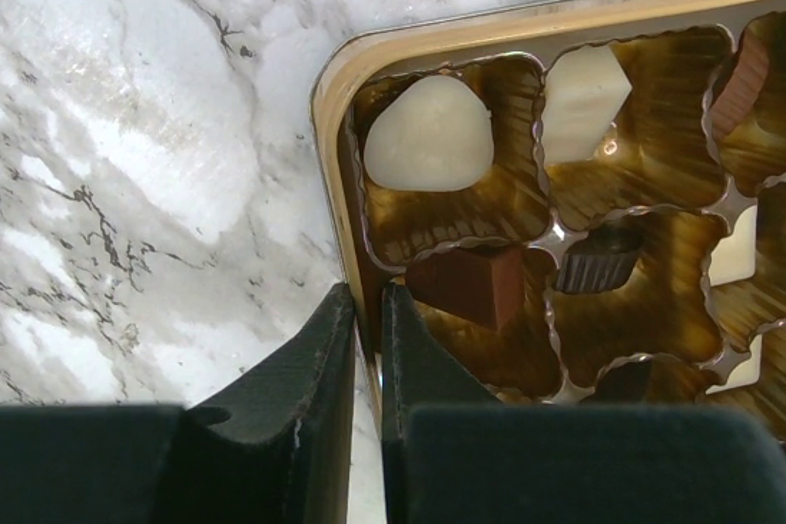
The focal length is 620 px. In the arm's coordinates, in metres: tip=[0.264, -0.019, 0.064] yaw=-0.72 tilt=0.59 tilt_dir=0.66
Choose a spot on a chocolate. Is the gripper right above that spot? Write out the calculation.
Chocolate: at (464, 282)
Going straight down, the gripper lands at: (356, 230)
Offset right in the image: about 0.027 m
Offset up in the image: about -0.005 m
Image right, in the arm's axes = (cos(yaw), sin(yaw)) = (cos(-0.72), sin(-0.72)) = (0.752, -0.659)
Image up, in the arm's axes = (-sin(yaw), cos(yaw)) = (0.659, 0.752)
Move = offset right * image right + offset up * image up = 0.027 * (0.752, -0.659) + (-0.005) * (0.659, 0.752) = (0.017, -0.022) m
New position = tip + move = (0.264, -0.019) + (0.017, -0.022) = (0.281, -0.041) m
Distance to move = sqrt(0.017^2 + (-0.022)^2) = 0.028 m
Lined up (within 0.02 m)? 0.028 >= 0.02, so no
